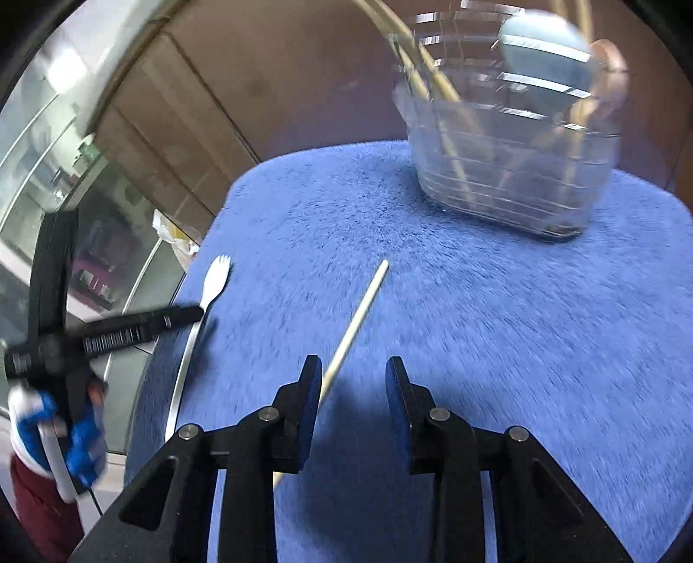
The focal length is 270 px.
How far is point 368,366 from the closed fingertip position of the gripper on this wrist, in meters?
0.03

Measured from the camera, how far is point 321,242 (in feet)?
0.71

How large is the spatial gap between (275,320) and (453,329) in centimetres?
12.9

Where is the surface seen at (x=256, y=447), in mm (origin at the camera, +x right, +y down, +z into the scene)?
(-27, 42, 62)

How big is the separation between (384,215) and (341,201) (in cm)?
4.7

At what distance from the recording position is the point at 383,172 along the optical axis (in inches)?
9.17

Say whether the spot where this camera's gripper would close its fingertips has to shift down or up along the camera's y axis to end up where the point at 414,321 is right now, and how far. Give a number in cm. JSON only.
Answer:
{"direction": "up", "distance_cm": 2.0}

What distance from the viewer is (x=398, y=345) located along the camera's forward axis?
0.16 m

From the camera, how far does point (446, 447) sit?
0.207ft

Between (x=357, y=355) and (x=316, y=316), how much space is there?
1.70 inches

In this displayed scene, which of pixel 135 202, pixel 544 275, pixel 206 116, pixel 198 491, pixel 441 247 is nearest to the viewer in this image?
pixel 198 491

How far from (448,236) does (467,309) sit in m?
0.06

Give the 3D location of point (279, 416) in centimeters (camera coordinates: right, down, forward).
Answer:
(-2.3, 3.9, 7.6)

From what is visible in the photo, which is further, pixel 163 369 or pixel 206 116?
pixel 206 116

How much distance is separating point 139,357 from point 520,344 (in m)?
1.25

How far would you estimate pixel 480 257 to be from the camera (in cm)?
16.5

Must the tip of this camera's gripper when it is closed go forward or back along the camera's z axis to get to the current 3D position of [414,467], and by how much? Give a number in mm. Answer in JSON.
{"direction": "back", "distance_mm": 63}

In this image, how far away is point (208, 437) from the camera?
0.07 m

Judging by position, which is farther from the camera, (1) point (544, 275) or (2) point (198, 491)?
(1) point (544, 275)

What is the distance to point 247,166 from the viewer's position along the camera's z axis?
14.71 inches

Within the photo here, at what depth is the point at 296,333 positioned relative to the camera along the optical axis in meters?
0.19

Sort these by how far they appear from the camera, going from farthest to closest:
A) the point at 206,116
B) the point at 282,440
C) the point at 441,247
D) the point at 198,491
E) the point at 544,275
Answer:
the point at 206,116 → the point at 441,247 → the point at 544,275 → the point at 282,440 → the point at 198,491

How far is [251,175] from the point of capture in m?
0.32

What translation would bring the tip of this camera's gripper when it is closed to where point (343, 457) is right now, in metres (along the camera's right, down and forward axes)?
(-0.007, 0.061, 0.009)

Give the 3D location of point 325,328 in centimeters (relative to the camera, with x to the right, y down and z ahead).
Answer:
(-1.9, 2.3, 18.2)

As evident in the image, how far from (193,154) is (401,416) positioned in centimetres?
50.7

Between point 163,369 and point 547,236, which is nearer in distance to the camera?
point 547,236
